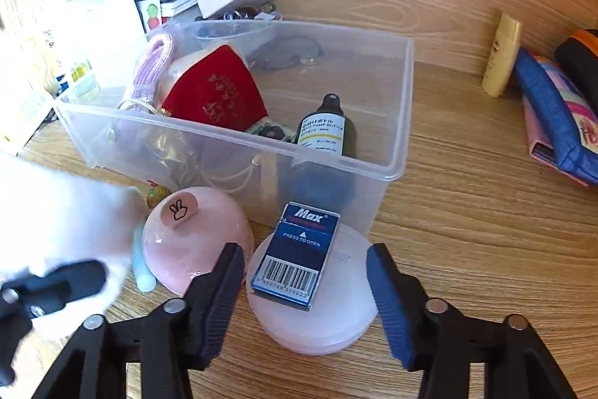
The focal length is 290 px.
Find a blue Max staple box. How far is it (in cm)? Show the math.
Location: (296, 257)
Edges: (269, 244), (324, 264)
Size in the image = √((324 − 269)² + (264 − 244)²) = 59 px
Real size ≈ 2.6 cm
Distance from the camera = focal length × real size / size in the image = 290 × 2.6 / 59 = 12.8 cm
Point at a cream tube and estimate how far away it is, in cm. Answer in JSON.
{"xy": [501, 57], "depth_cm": 24.1}
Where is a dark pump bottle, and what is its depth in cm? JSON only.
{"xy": [327, 126], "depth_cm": 17.1}
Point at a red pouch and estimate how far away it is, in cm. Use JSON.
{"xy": [215, 94], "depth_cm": 18.7}
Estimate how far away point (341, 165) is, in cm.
11.0
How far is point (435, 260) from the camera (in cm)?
15.5
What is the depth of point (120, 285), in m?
0.112
